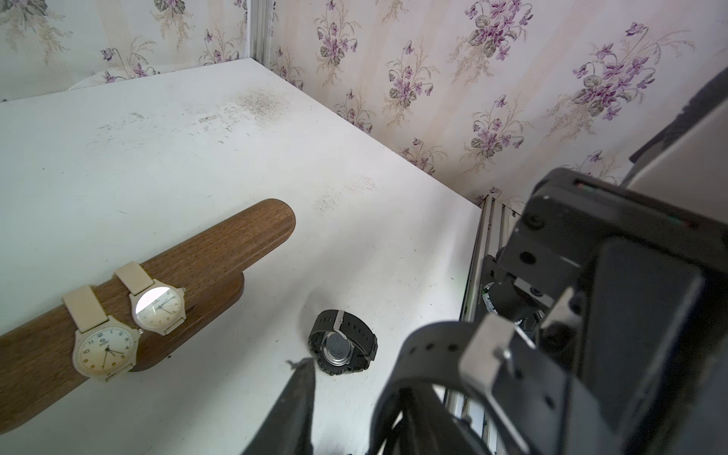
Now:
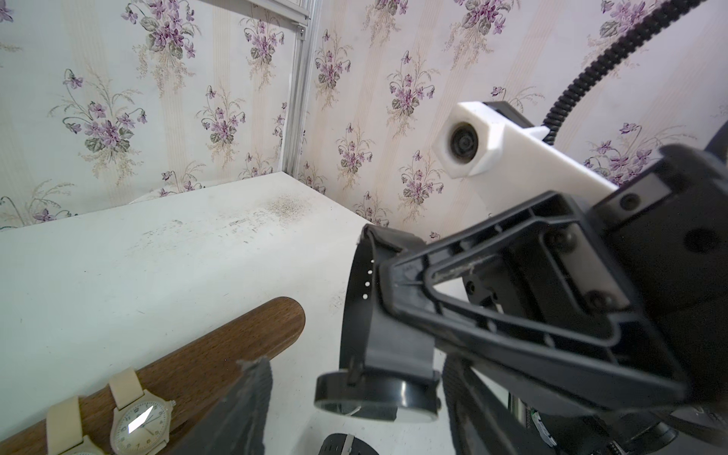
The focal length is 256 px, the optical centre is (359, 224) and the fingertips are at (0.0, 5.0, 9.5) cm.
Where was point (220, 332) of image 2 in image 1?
[214, 231]
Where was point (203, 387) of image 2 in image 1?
[208, 277]
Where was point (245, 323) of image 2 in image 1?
[238, 223]
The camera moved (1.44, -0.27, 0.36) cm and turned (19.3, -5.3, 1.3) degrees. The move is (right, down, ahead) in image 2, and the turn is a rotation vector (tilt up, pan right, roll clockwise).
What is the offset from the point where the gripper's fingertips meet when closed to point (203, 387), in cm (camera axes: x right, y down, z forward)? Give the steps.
In image 1: (208, 277)
Lens distortion: small
With the camera's turn undone = (208, 277) rotated by (-19.3, 5.3, -1.3) degrees = (223, 376)
Parallax in x = 223 − 203 = 20 px
Pixels from centre = 223 − 359 = -136 px
Depth = (focal length × move right − pixels from centre × move ahead) / parallax = (256 × 1.44 − (-136) × 0.36) / 20 = (368.64 − (-48.96)) / 20 = 417.6 / 20 = 20.9 cm
Right of the camera ≈ -12.8 cm
Down from the camera ≈ 12.5 cm
Offset = (right, down, depth) − fingertips = (-12.8, 12.5, 20.9) − (0.0, 5.0, 9.5) = (-12.8, 7.5, 11.4) cm
Would closing now pinch that exact spot? no
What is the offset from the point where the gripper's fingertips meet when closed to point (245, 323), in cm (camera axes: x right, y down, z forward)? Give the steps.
In image 1: (238, 223)
Lens distortion: small
With the camera's turn undone = (238, 223) rotated by (-19.3, 5.3, -1.3) degrees = (261, 313)
Parallax in x = 261 − 245 = 16 px
Pixels from centre = 261 − 359 = -98 px
Depth = (focal length × move right − pixels from centre × move ahead) / parallax = (256 × 1.44 − (-98) × 0.36) / 16 = (368.64 − (-35.28)) / 16 = 403.92 / 16 = 25.2 cm
Right of the camera ≈ -11.3 cm
Down from the camera ≈ 9.2 cm
Offset = (right, down, depth) − fingertips = (-11.3, 9.2, 25.2) − (0.0, 5.0, 9.5) = (-11.3, 4.2, 15.7) cm
Would closing now pinch that exact spot? no
